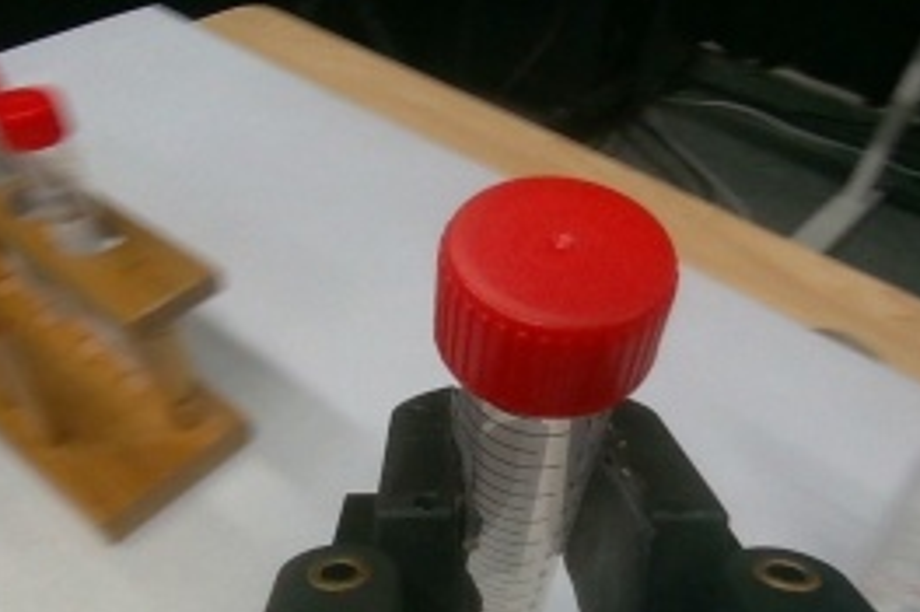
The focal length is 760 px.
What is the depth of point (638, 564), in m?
0.07
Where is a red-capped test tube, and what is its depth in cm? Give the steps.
Position in the image: (50, 197)
Edges: (6, 92), (79, 254)
Apparent span = sqrt((79 - 6)^2 + (254 - 92)^2) = 178 px
Physical span: about 5.1 cm
Depth = focal length * physical span / apparent span = 760 * 5.1 / 178 = 21.8 cm
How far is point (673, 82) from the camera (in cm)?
184.9
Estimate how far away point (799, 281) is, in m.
0.43
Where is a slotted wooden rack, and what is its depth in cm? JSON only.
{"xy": [33, 323], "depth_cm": 32.4}
